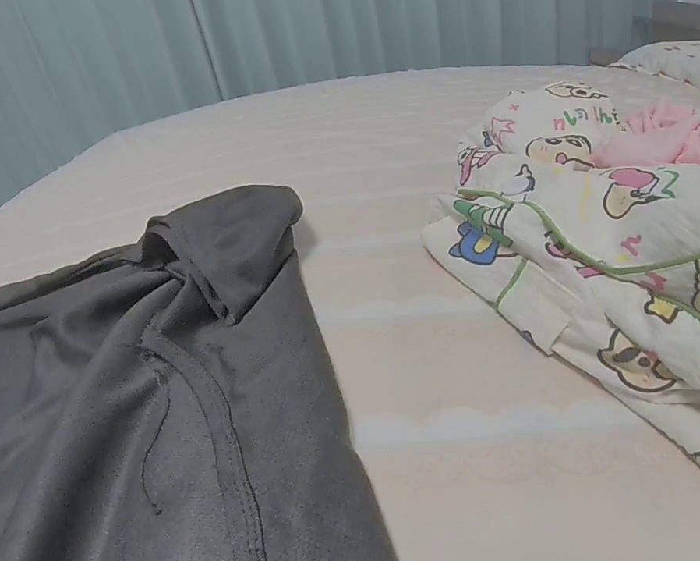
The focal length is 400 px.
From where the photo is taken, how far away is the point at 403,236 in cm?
27.4

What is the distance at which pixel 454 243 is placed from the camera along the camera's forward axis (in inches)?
9.09

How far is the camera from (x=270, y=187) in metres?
0.283

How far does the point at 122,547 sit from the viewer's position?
0.343 feet

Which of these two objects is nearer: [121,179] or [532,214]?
[532,214]

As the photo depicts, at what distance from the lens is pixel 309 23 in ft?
4.383

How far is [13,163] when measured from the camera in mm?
1550

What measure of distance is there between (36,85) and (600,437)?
2.061m

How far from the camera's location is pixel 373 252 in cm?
26.1

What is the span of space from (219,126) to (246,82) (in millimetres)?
801

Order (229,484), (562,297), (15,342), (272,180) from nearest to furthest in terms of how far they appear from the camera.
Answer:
1. (229,484)
2. (562,297)
3. (15,342)
4. (272,180)

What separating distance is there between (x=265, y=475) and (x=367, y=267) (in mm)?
147

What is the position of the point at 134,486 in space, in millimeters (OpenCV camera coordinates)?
(-82, 75, 125)

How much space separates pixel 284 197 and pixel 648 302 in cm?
21.3

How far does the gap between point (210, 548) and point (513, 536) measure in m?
0.099

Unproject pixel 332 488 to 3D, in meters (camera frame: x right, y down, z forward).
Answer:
(-0.005, 0.069, 0.122)

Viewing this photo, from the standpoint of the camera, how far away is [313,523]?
0.112 metres

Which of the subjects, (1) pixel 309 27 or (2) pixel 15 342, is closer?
(2) pixel 15 342

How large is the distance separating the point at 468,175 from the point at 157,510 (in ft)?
0.848

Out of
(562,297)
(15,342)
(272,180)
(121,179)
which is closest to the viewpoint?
(562,297)

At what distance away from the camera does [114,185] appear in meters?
0.553

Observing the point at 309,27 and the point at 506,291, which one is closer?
the point at 506,291

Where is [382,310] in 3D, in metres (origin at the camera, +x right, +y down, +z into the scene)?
(0.017, 0.015, 0.211)
